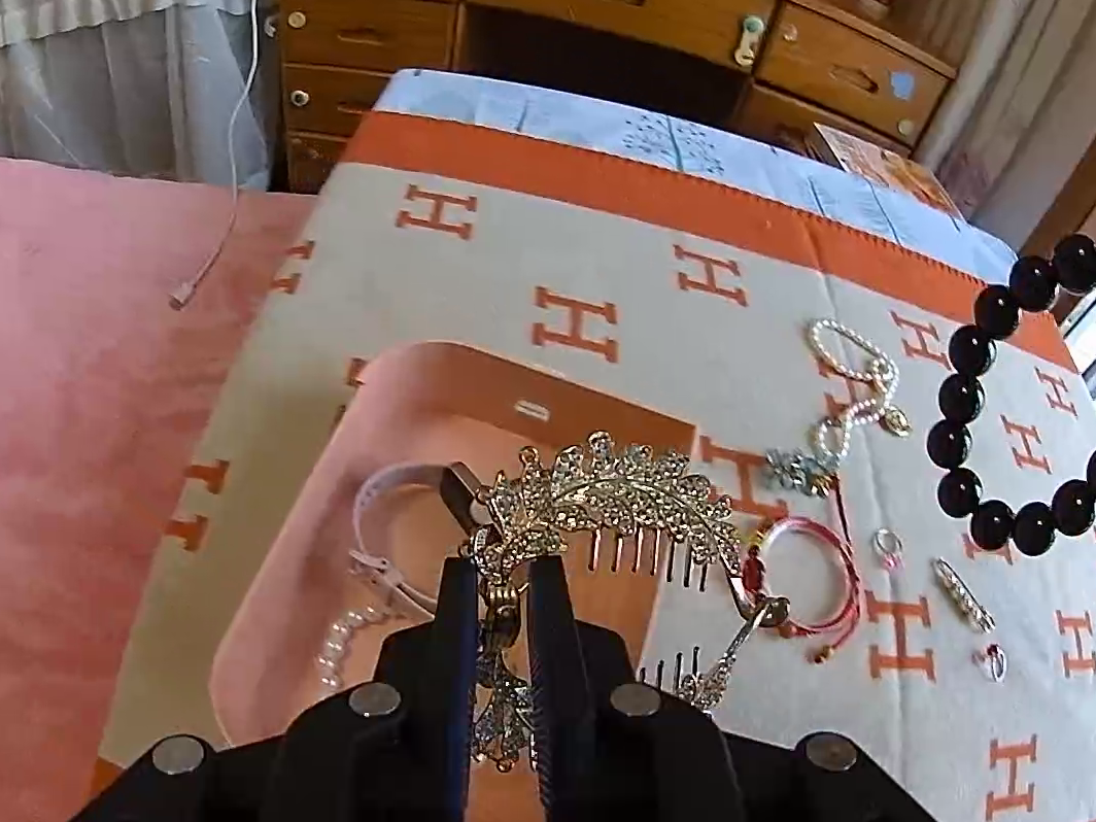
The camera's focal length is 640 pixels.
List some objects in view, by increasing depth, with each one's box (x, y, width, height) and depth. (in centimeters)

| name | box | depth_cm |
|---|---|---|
| silver hair clip | [461, 432, 313, 338] | 13.5 |
| red string bracelet | [752, 515, 109, 147] | 25.2 |
| silver hair clip | [930, 557, 66, 75] | 26.7 |

